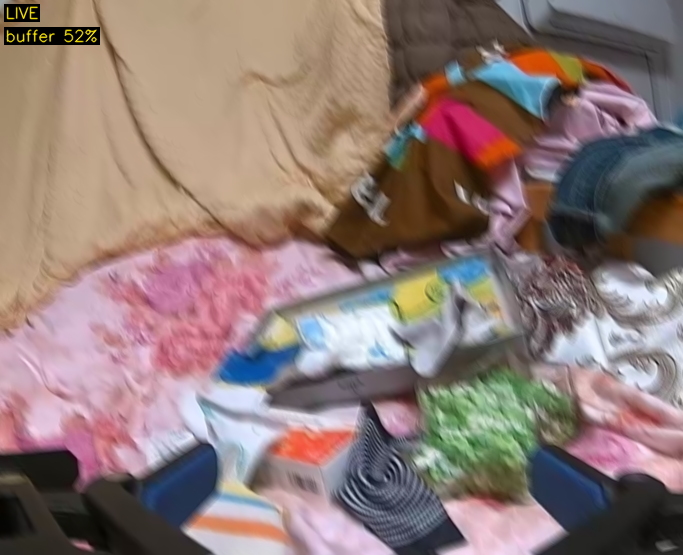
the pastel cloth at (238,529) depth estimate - 22.9 centimeters
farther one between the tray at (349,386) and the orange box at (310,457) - the tray
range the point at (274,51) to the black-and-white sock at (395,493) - 117.0 centimeters
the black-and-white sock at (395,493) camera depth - 31.9 centimeters
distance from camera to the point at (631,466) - 27.8 centimeters
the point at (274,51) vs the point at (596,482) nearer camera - the point at (596,482)
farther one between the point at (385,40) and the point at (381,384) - the point at (385,40)
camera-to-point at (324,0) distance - 112.6 centimeters
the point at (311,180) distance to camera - 103.8 centimeters
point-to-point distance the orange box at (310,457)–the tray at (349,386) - 13.2 centimeters
